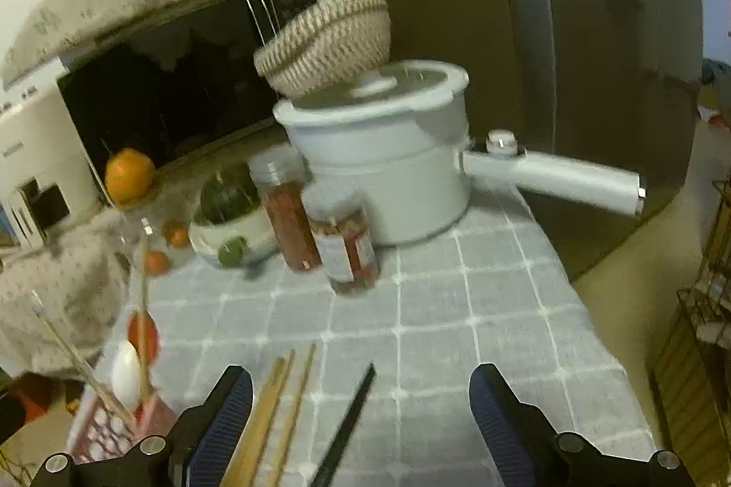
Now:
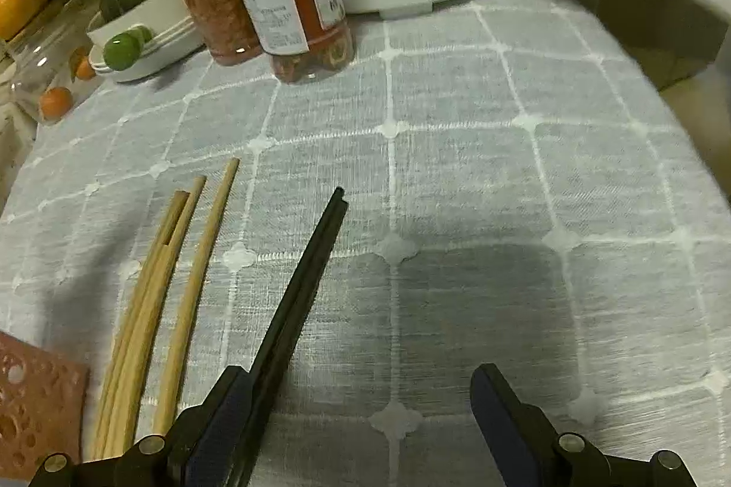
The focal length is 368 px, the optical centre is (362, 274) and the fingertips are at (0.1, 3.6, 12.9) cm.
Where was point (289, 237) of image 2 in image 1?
[346, 387]
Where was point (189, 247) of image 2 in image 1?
[289, 390]
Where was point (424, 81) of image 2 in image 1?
[418, 298]
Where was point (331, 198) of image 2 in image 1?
[367, 368]
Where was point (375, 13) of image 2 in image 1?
[392, 246]
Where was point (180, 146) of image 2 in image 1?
[274, 328]
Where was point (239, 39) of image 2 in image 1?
[308, 259]
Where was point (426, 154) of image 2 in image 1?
[417, 344]
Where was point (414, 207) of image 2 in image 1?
[409, 373]
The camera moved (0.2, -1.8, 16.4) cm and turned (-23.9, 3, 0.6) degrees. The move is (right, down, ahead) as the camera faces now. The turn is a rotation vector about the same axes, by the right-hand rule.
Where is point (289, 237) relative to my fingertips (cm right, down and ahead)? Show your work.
In image 1: (346, 387)
Lens distortion: small
With the camera's turn undone = (346, 387) rotated by (23.9, -3, -0.6) degrees = (328, 230)
Shift in x = 328 - 289 = 39 px
Pixels from centre = 328 - 362 = -34 px
Depth = (focal length * move right - pixels from centre * move ahead) / shift = (368 * 0.2 - (-34) * 16.4) / 39 = (73.6 - (-557.6)) / 39 = 631.2 / 39 = 16.2 cm
Right of the camera = (x - centre x) * depth / focal length = (289 - 362) * 16.2 / 368 = -3.2 cm
Down from the camera = (y - centre y) * depth / focal length = (237 - 274) * 16.2 / 368 = -1.6 cm
Offset = (right, down, depth) - fingertips = (-3.2, -1.6, 16.2) - (0.1, 3.6, 12.9) = (-3.3, -5.2, 3.3) cm
Is that point where the fingertips would close? no
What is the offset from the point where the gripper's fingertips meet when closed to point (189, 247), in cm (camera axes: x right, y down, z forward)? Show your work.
In image 1: (289, 390)
Lens distortion: too large to triangulate
Depth by eye ≈ 17.0 cm
Right of the camera ≈ -8.7 cm
Down from the camera ≈ -1.3 cm
Offset = (right, down, depth) - fingertips = (-8.7, -1.3, 17.0) - (0.1, 3.6, 12.9) = (-8.8, -4.9, 4.1) cm
Is that point where the fingertips would close? no
